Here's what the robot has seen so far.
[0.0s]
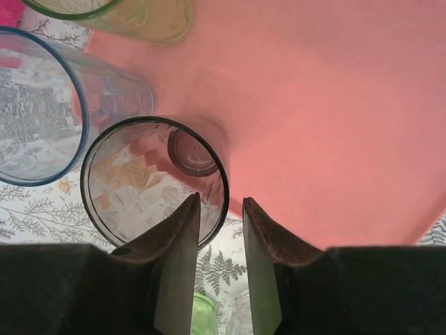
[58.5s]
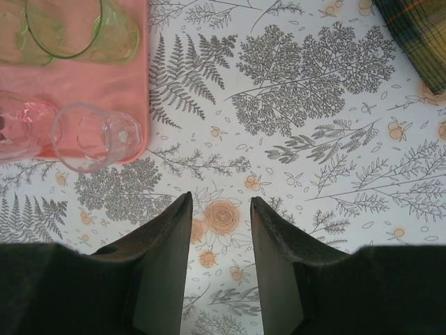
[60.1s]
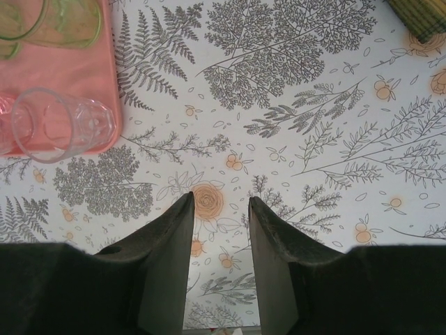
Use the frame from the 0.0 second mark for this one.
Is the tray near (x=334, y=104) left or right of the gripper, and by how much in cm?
10.7 cm to the right

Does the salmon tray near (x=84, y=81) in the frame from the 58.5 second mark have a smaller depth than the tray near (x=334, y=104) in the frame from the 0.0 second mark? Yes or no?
no

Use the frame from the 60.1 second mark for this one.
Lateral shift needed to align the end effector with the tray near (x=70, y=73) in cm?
16.5 cm to the left

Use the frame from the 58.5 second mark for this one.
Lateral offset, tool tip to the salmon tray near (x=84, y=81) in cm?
16.1 cm to the left

